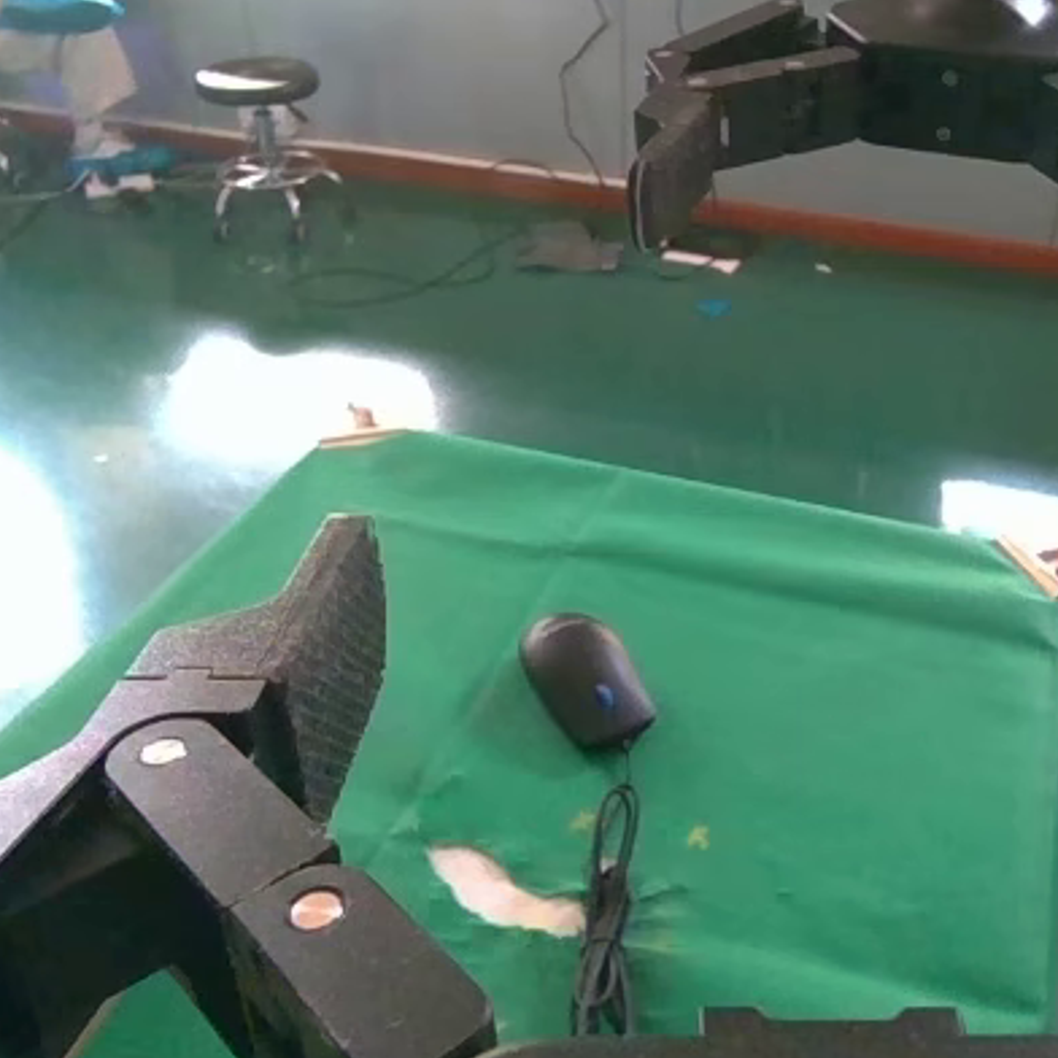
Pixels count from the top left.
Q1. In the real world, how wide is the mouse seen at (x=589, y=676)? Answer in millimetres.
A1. 60 mm

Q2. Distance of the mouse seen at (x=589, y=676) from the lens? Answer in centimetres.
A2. 70.1 cm

